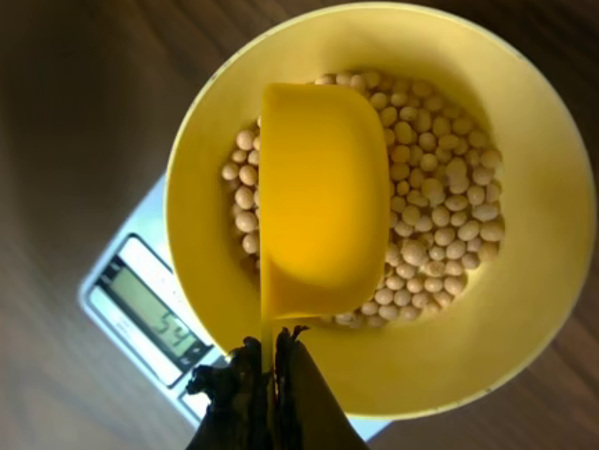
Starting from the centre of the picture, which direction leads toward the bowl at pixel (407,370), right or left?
Right.
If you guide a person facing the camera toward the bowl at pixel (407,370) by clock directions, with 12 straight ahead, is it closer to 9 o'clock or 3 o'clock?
9 o'clock.
